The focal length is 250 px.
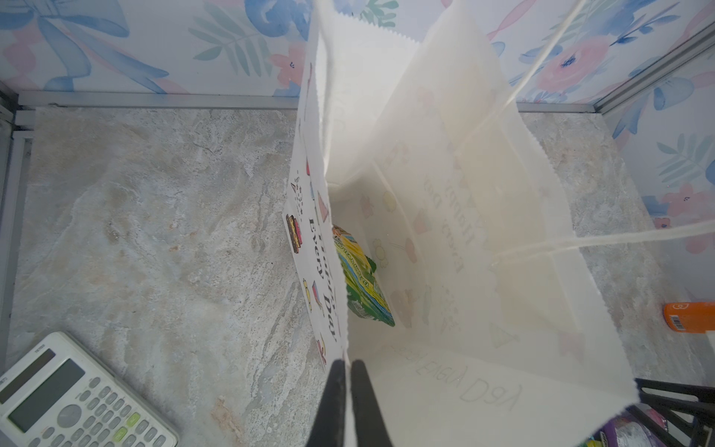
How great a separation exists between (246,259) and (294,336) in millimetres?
115

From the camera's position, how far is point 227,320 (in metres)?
0.312

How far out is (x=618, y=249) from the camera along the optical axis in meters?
0.523

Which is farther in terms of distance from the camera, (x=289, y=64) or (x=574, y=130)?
(x=574, y=130)

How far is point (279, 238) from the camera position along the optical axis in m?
0.354

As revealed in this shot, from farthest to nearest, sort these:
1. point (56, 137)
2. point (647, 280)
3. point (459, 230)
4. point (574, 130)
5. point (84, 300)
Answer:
point (574, 130)
point (647, 280)
point (56, 137)
point (84, 300)
point (459, 230)

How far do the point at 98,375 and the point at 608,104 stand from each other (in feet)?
3.609

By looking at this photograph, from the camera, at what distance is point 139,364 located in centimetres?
27.9

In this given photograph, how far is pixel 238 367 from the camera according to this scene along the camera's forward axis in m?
0.302

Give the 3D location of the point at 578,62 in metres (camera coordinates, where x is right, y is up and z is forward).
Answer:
(0.469, 0.321, 0.517)

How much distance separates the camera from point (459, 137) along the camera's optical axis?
0.150m

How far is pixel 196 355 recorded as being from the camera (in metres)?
0.294

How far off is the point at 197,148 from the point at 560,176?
692mm

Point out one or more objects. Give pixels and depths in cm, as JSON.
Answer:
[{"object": "green-yellow packet", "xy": [361, 278], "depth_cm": 31.0}]

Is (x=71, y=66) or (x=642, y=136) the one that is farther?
(x=642, y=136)

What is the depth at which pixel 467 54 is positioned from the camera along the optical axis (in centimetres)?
13.2

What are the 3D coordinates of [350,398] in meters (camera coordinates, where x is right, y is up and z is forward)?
(0.000, -0.051, 0.081)
